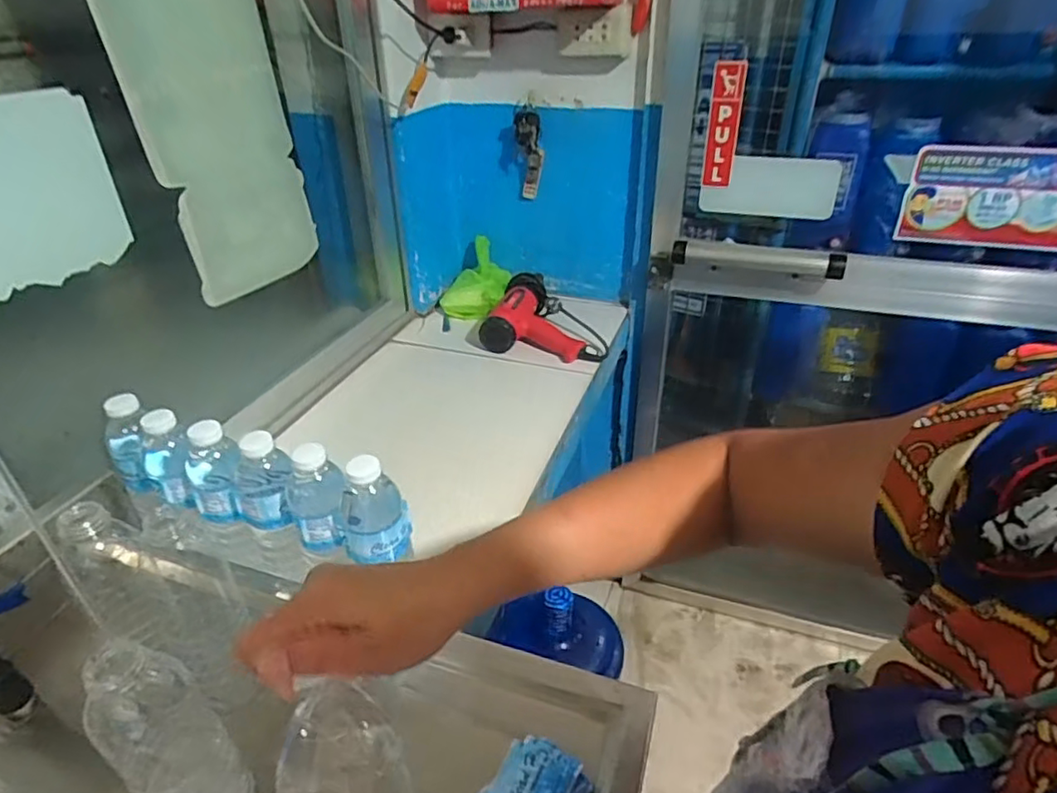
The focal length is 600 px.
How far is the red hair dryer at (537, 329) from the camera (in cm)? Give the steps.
Endpoints: (477, 330), (608, 348)
Actual size ≈ 25.7 cm
Size in pixels = √((608 − 477)² + (348 − 330)²) = 132 px
Depth = focal length × actual size ÷ size in pixels = 600 × 25.7 ÷ 132 = 116.8 cm
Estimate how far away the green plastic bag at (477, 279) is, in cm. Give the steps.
Endpoints: (489, 240), (445, 315)
Actual size ≈ 18.3 cm
Size in pixels = √((489 − 445)² + (315 − 240)²) = 87 px
Depth = focal length × actual size ÷ size in pixels = 600 × 18.3 ÷ 87 = 126.2 cm
